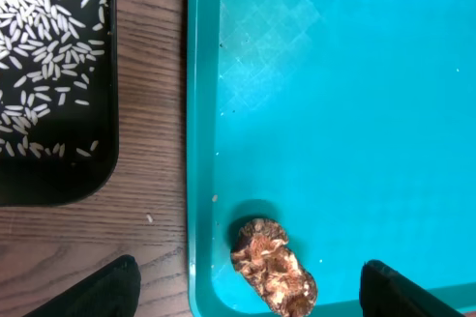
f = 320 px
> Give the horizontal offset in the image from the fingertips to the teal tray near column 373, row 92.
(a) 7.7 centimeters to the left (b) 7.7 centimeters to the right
b
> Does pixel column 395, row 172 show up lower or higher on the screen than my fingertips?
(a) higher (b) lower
a
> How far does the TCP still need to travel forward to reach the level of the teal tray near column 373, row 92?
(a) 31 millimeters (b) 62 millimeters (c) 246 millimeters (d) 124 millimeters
d
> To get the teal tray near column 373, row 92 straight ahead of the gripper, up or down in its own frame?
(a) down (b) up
b
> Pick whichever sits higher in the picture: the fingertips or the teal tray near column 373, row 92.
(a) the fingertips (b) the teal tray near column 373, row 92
b
